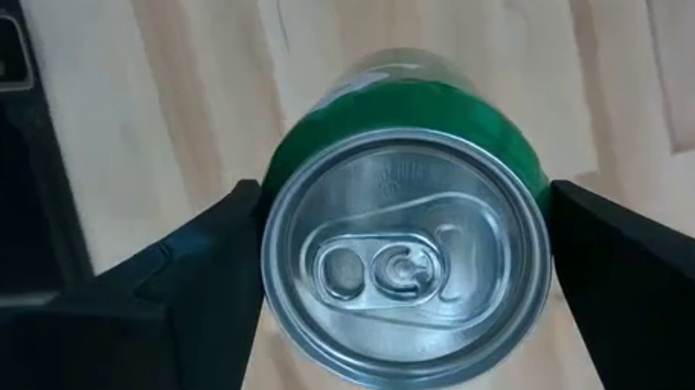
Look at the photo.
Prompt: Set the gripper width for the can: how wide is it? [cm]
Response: 6.0 centimeters.

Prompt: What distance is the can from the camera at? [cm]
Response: 9.0 centimeters.

